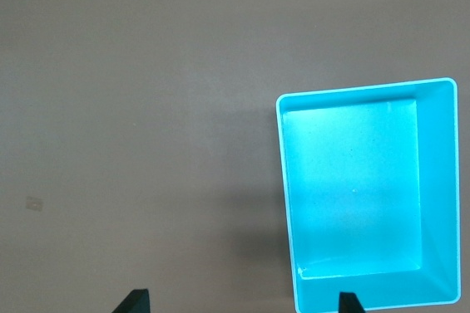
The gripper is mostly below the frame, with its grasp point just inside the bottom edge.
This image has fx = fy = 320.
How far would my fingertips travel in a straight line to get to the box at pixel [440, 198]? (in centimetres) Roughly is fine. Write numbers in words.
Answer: Forty-two centimetres
